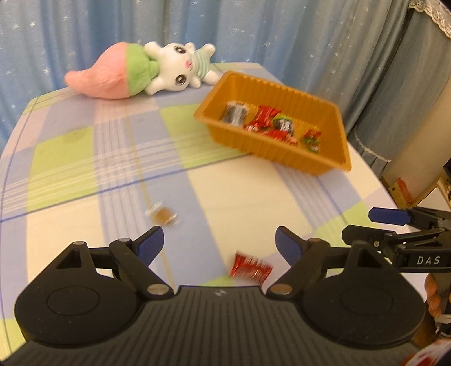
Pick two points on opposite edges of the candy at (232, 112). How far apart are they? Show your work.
Physical size ~ 4.3 cm
Edges: (225, 110), (245, 117)
Size in pixels = sqrt((245 - 225)**2 + (117 - 110)**2) = 21 px
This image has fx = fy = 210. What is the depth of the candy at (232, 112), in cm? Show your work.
Depth = focal length * physical size / size in pixels = 210 * 4.3 / 21 = 43.0 cm
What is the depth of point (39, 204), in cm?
25.5
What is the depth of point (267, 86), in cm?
43.6
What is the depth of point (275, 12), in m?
0.62
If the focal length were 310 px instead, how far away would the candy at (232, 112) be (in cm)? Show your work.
Depth = focal length * physical size / size in pixels = 310 * 4.3 / 21 = 63.5 cm
